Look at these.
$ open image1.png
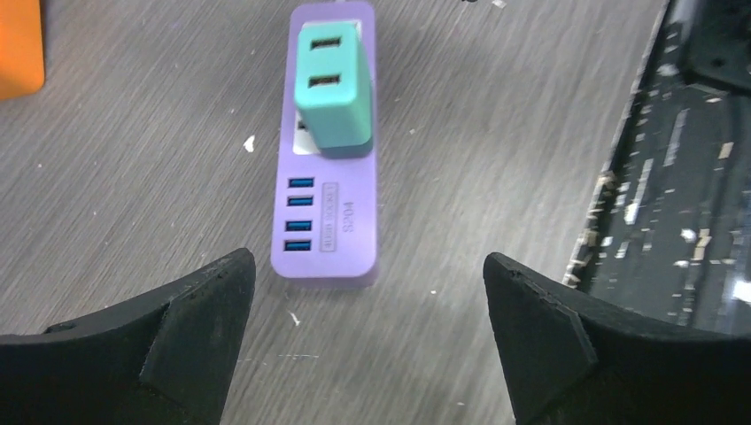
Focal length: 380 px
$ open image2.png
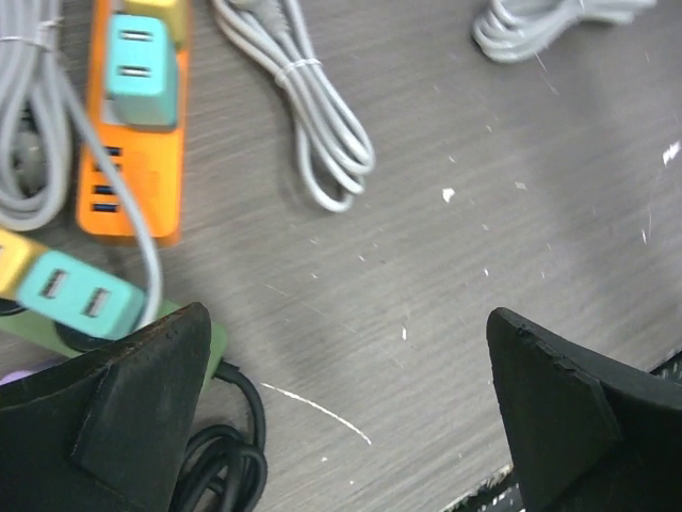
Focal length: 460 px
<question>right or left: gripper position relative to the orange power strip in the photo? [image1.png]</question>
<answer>right</answer>
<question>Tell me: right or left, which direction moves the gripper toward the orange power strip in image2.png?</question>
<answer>left</answer>
